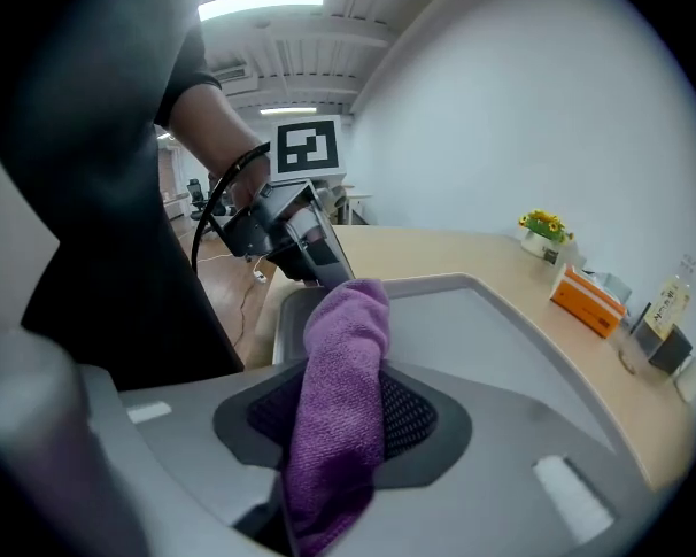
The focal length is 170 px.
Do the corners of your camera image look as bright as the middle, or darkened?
Darkened, especially the top corners
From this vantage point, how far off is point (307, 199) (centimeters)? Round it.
14 cm.
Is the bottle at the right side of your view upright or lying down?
The bottle is standing upright.
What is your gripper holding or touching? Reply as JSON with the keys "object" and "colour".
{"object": "cloth", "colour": "purple"}
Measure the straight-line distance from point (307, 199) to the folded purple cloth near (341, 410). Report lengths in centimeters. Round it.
15 cm.
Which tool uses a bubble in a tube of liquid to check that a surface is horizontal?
A spirit level
